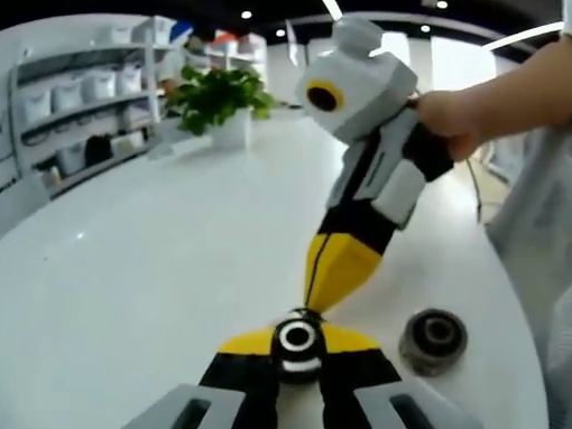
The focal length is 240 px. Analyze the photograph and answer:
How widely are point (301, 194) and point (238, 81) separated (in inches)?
19.55

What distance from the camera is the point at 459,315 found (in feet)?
0.413

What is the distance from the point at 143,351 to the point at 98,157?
87.06 inches

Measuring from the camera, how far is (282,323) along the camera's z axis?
4.97 inches

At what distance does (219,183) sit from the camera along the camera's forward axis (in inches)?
17.26

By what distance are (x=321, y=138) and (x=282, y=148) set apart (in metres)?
0.192

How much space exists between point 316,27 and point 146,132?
432.8 centimetres

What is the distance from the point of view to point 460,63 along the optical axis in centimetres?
315.8

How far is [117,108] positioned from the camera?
1.963 meters

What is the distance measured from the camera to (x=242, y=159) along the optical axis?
588 millimetres

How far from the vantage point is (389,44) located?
3704mm

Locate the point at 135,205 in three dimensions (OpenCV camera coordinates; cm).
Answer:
(-28.4, -1.8, 38.4)

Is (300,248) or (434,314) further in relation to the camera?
(300,248)

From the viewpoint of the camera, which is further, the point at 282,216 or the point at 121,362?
the point at 282,216

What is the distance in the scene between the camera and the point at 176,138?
1237 millimetres

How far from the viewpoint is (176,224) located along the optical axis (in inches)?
11.70

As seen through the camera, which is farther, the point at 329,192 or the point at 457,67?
the point at 457,67

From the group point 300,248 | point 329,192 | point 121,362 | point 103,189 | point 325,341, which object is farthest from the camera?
point 103,189

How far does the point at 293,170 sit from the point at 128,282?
0.352m

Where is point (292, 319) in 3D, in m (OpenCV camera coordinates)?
(0.003, 0.061, 0.127)

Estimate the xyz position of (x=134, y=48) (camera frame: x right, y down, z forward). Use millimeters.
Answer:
(-1486, -1612, 1530)

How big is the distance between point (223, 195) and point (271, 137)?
59.2 cm

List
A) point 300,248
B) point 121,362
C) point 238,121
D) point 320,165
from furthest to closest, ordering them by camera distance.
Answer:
point 238,121 > point 320,165 > point 300,248 > point 121,362
